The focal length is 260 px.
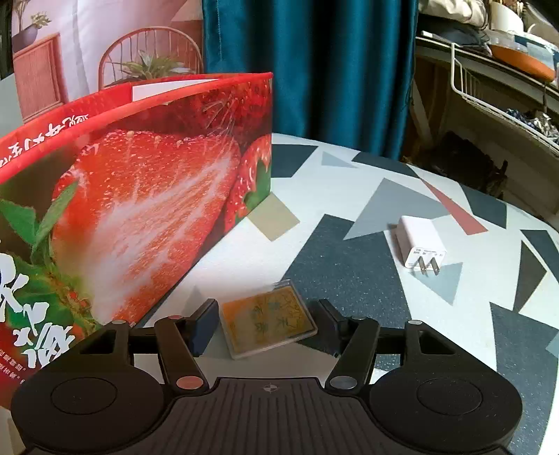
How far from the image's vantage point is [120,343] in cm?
6.8

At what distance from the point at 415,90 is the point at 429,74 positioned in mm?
160

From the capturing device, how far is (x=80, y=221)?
10.2 centimetres

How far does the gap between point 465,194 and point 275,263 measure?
339 millimetres

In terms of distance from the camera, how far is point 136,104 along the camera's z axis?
10.7 centimetres

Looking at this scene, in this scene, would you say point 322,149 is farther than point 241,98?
Yes

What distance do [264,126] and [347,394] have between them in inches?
8.98

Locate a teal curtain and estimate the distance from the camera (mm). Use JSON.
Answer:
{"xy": [314, 70], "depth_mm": 410}

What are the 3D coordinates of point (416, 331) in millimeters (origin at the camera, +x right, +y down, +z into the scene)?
(52, 30, 76)

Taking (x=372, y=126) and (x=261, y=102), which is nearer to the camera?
(x=261, y=102)

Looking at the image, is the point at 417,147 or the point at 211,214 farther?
the point at 417,147

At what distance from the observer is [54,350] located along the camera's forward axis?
0.100m

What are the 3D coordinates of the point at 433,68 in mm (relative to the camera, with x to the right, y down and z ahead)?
(597, -629, 633)

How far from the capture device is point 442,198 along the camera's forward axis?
0.305 meters

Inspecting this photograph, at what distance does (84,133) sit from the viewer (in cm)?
8.8

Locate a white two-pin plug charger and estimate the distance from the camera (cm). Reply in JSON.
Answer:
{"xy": [421, 245], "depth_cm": 19.5}

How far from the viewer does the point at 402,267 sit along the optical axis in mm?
209

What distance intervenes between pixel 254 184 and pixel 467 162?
0.817 meters

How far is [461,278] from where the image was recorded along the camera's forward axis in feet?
0.640
